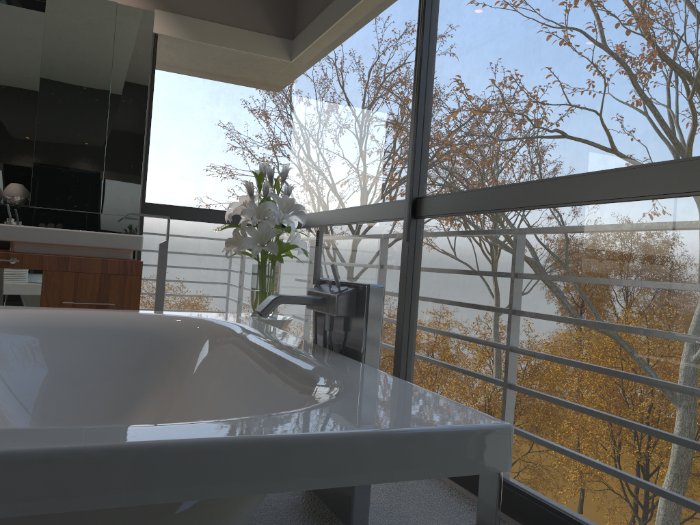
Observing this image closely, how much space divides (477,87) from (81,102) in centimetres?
246

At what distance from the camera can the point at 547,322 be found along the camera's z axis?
306cm

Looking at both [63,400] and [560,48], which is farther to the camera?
[560,48]

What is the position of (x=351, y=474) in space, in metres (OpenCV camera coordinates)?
(0.00, 0.34, 0.94)

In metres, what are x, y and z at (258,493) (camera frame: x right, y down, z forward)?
(-0.13, 0.35, 0.88)

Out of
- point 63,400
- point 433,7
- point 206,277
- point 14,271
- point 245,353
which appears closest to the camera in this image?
point 245,353

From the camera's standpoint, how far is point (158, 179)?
20.8 ft

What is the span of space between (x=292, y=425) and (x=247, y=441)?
0.10 m

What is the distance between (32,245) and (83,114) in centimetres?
91

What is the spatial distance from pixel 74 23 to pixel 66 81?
1.19 feet

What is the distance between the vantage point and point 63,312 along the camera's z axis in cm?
243

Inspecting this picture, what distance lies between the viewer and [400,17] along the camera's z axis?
477 centimetres

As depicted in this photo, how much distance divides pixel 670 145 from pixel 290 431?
48.6 ft

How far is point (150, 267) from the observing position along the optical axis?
6.18m

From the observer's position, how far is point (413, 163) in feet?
8.65

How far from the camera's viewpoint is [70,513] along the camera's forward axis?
98 centimetres

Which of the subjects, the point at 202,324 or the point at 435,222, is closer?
the point at 202,324

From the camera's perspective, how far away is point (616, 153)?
10718 millimetres

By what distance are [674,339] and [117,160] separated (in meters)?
3.75

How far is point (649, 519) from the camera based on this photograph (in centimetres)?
2968

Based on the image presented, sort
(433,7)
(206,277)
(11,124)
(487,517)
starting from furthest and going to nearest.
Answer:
(206,277)
(433,7)
(11,124)
(487,517)

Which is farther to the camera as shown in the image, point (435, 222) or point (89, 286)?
point (435, 222)

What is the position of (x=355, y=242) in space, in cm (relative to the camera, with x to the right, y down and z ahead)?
(21, -51, 2206)
